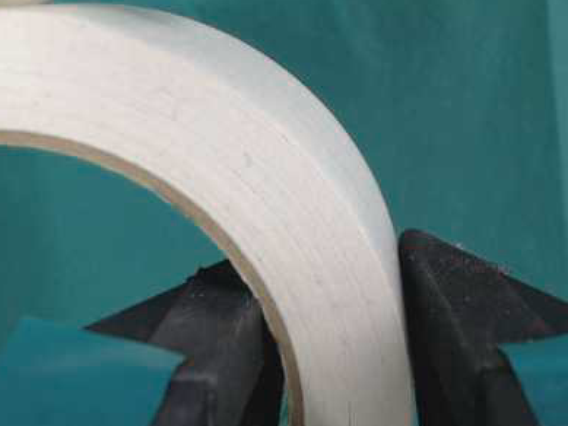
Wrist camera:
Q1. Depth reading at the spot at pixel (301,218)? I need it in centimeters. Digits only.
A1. 11.5

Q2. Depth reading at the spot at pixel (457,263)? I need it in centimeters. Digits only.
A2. 12.5

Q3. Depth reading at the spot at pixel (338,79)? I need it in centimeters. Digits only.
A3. 32.1

